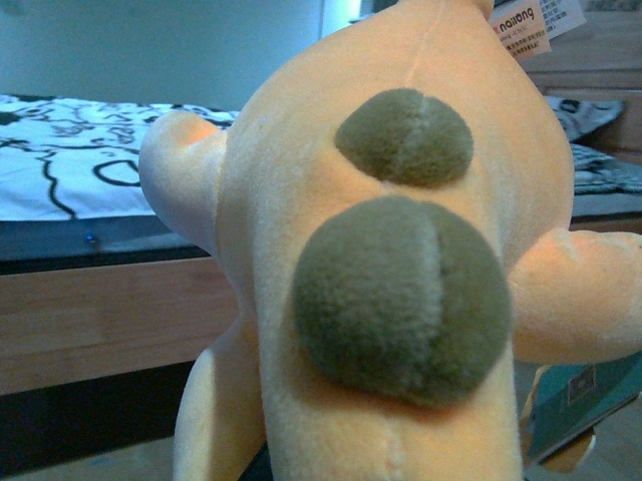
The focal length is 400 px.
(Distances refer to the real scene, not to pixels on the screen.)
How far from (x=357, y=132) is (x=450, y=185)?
18 mm

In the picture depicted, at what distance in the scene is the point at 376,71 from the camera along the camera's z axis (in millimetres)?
95

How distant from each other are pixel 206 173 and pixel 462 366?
0.289 ft

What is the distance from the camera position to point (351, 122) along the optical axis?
2.72 inches

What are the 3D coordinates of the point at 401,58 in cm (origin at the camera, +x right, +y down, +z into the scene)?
(2.0, -4.7, 10.0)

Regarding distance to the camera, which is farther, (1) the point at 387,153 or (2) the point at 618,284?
(2) the point at 618,284

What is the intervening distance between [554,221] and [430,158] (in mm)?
79

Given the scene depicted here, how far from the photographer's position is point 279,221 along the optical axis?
70 millimetres

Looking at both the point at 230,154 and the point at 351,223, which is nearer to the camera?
the point at 351,223

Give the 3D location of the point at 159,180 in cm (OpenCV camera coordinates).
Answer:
(-5.1, -2.0, 12.7)

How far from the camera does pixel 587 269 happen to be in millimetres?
106

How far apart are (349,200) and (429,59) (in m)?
0.059

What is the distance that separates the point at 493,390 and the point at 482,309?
0.014 meters

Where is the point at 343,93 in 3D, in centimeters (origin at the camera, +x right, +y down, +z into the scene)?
(0.5, -3.3, 8.7)

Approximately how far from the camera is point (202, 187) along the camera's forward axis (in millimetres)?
115

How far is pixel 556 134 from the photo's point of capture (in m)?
0.129

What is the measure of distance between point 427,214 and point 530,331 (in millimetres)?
69

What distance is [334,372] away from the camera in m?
0.057

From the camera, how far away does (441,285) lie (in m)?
0.056

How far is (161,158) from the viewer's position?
5.11 inches
